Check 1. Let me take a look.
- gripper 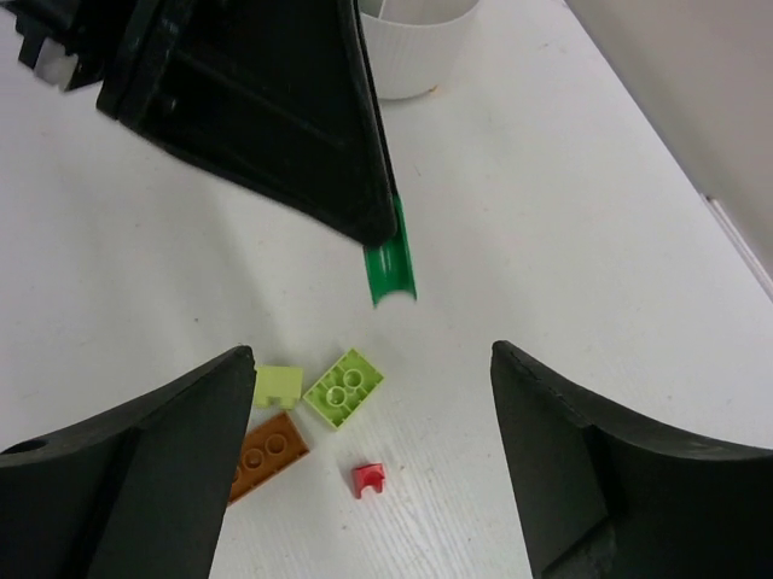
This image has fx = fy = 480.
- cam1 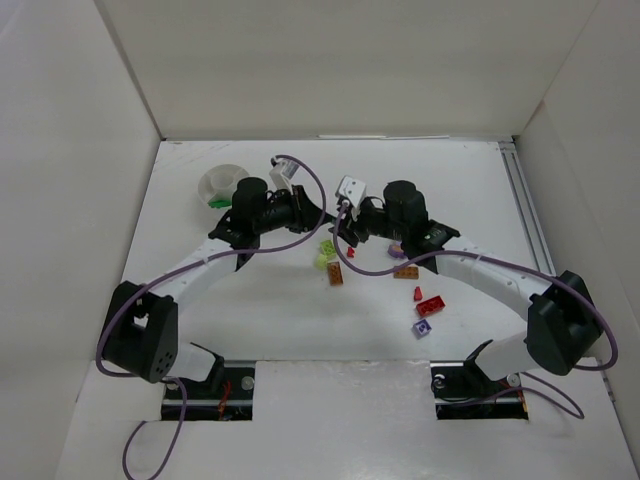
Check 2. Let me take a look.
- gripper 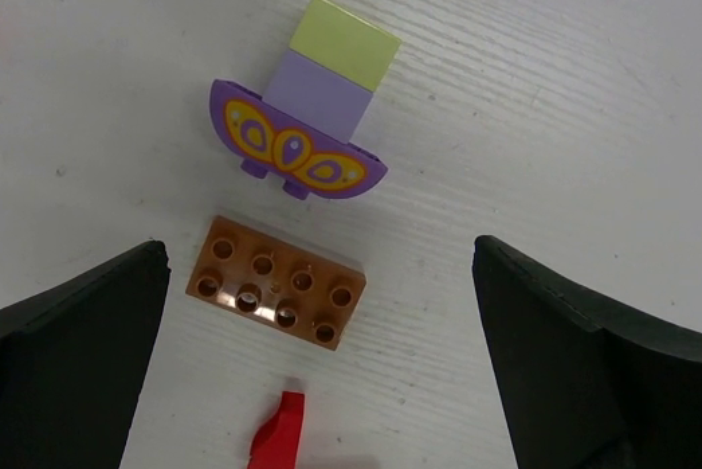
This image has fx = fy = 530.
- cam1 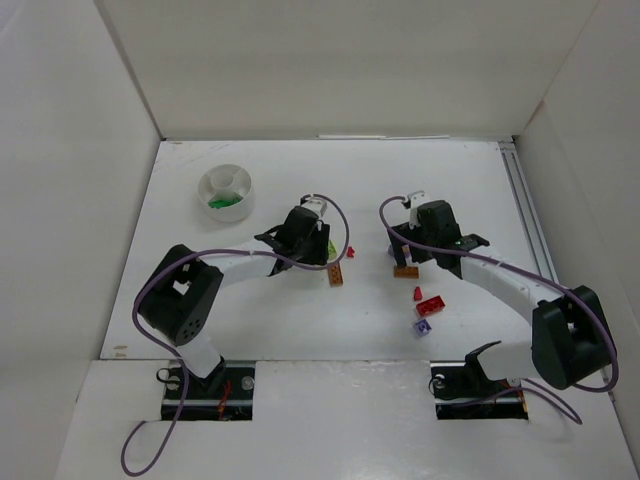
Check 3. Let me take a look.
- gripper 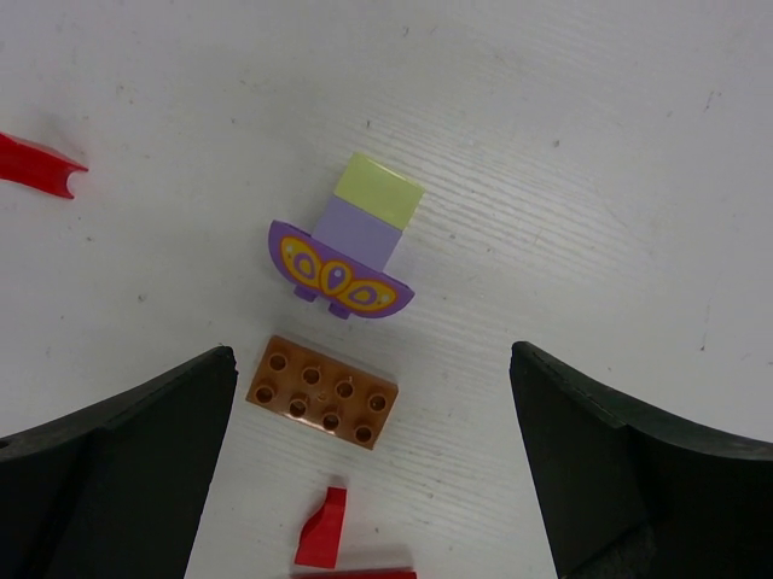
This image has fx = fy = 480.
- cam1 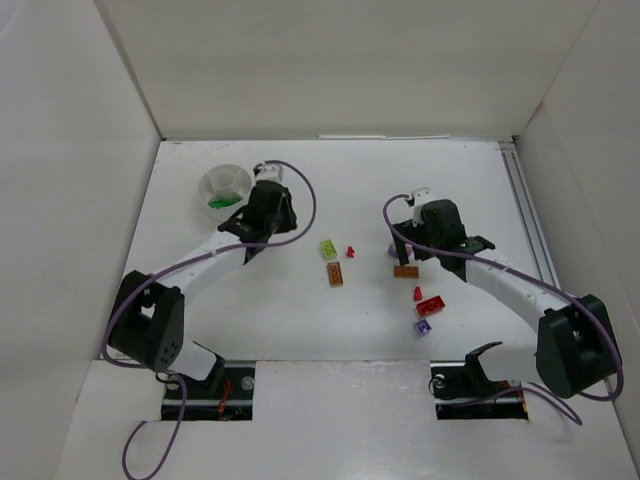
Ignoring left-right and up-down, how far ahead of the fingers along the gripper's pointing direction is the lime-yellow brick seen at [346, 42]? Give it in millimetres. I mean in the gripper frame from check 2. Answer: Approximately 61 millimeters
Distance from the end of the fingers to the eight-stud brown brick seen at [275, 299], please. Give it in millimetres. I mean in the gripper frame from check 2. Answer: Approximately 65 millimeters
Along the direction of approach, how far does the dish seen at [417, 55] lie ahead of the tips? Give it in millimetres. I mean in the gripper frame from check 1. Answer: Approximately 296 millimeters
